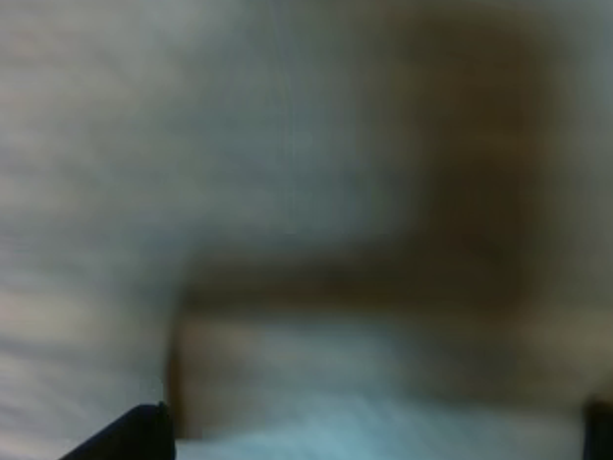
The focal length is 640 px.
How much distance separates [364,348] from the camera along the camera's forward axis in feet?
0.308

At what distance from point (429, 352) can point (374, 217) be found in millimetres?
22

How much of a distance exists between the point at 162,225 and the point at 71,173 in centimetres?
1.4

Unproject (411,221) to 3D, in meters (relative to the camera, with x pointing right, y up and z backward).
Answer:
(0.015, 0.001, -0.087)

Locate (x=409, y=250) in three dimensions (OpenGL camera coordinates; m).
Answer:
(0.015, -0.003, -0.088)

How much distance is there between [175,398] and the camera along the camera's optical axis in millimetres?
102

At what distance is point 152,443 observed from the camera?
0.091 meters

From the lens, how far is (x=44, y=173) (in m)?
0.095

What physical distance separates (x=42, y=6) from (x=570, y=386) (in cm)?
9.0

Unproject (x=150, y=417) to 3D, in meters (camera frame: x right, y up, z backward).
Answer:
(-0.021, -0.026, -0.091)

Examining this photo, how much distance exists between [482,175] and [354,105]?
20 mm

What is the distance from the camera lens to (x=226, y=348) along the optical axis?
0.098 metres

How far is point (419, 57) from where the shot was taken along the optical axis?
0.264ft

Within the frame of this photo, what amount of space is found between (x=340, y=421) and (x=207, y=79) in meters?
0.054

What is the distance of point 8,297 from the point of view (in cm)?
10.2

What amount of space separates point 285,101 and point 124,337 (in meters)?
0.044

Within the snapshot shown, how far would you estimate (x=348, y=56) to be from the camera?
8.2cm

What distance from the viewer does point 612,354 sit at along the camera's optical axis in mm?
87
